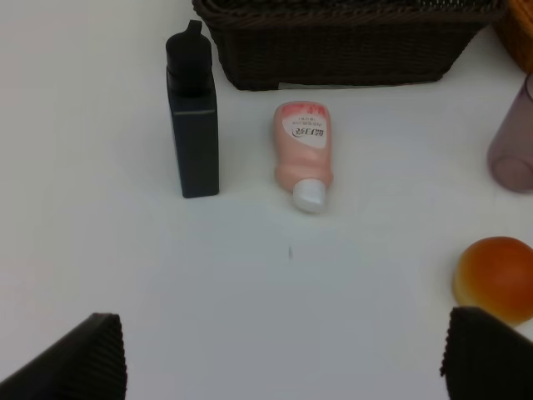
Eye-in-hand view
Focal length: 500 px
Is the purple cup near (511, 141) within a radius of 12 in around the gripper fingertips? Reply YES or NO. NO
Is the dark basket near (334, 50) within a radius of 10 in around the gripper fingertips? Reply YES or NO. NO
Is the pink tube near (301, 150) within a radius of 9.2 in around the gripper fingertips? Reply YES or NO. NO
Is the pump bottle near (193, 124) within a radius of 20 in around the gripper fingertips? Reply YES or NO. YES
